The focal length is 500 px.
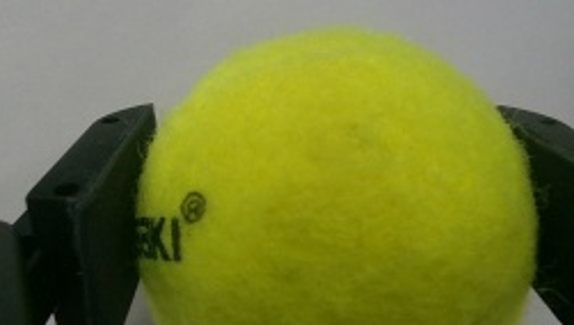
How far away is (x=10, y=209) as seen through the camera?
0.377 ft

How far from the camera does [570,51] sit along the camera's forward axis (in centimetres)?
15.6

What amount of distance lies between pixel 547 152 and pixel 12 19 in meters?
0.132

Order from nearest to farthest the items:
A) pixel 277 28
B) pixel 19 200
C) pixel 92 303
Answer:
pixel 92 303 → pixel 19 200 → pixel 277 28

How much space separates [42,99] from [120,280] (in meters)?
0.063

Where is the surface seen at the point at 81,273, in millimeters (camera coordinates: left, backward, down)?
(32, -76, 17)

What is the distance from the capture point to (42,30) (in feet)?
0.435

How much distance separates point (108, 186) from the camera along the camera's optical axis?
0.269ft

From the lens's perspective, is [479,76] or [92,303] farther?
[479,76]

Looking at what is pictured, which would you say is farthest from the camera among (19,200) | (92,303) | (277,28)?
(277,28)

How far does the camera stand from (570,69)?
15.3 centimetres

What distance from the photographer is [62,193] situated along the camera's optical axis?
78 millimetres

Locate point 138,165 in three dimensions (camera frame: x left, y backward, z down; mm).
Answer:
(28, -95, 1)

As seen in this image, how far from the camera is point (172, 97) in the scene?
0.131 metres

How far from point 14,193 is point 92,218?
0.052 m

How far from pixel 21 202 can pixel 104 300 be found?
50 mm

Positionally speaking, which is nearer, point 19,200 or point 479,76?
point 19,200

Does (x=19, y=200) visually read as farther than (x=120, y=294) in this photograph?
Yes

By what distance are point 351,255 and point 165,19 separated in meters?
0.100

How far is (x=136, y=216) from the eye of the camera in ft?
0.301

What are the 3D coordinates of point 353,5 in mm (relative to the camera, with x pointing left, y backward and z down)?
(-20, -150, -47)

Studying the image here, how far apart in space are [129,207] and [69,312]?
0.068 ft

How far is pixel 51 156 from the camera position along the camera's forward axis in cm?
12.1
